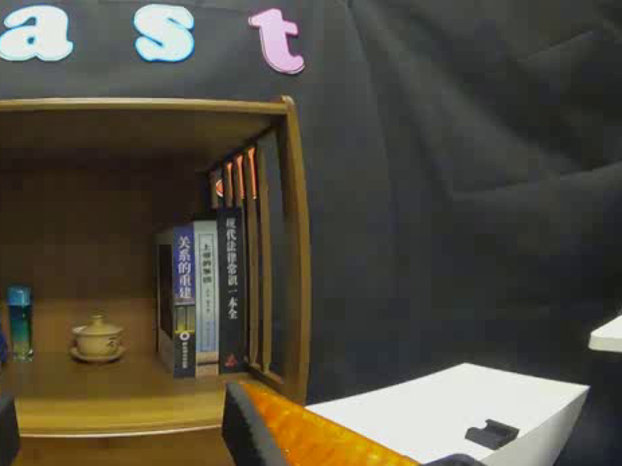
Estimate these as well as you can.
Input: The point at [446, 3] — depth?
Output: Roughly 134.5 cm
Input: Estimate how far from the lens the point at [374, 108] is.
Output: Roughly 154.1 cm
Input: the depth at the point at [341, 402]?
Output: Roughly 81.1 cm
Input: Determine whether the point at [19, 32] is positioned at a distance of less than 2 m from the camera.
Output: Yes
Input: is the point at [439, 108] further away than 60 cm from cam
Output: Yes
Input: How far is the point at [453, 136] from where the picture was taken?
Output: Roughly 138.6 cm
